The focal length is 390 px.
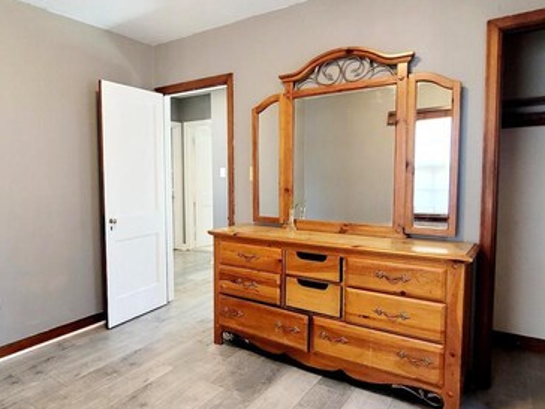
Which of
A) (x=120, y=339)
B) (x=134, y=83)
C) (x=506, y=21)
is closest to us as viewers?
(x=506, y=21)

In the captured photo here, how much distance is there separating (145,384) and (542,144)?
2900 millimetres

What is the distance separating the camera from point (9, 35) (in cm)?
229

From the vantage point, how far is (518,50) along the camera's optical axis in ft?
9.33

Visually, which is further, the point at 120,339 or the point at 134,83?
the point at 134,83

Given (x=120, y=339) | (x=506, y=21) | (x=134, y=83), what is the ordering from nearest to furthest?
(x=506, y=21) < (x=120, y=339) < (x=134, y=83)

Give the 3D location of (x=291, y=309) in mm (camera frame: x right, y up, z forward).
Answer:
(90, -631, 2437)

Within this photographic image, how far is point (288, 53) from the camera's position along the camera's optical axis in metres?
2.82

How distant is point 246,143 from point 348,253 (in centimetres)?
124

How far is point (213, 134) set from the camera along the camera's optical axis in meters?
4.82

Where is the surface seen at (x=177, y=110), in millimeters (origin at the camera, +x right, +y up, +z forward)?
(-1440, 1404, 5671)

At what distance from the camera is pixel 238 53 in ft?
9.87

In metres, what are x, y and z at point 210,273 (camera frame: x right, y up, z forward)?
(-0.77, -0.82, 4.65)

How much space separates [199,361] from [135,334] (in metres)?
0.67

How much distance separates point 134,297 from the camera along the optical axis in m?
3.14

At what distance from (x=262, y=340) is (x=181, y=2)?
90.7 inches

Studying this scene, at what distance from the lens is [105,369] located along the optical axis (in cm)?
231

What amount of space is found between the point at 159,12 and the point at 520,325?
3318 millimetres

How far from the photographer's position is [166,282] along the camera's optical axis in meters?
3.52

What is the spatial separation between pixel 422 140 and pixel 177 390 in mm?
1997

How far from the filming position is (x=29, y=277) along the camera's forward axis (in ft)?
8.16
